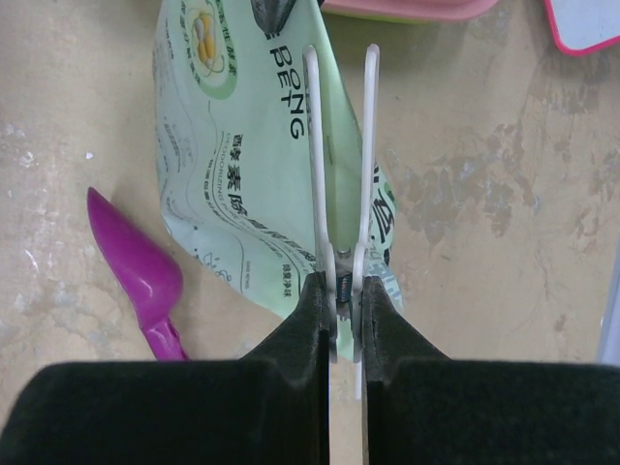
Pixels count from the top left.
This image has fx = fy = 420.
Find the distance between point (x=17, y=306) and the camera. [mm]
380 millimetres

What is the distance between the camera and point (x=473, y=289), in mm?
464 millimetres

Out of point (x=591, y=70) and point (x=246, y=102), which one is the farther away?
point (x=591, y=70)

Need depth of point (x=478, y=324) from the camera. [mm]
471 millimetres

Quick one: depth of point (x=81, y=232), in mm?
382 millimetres

Tell me the distance from the camera to point (x=427, y=325). [mm]
458 millimetres

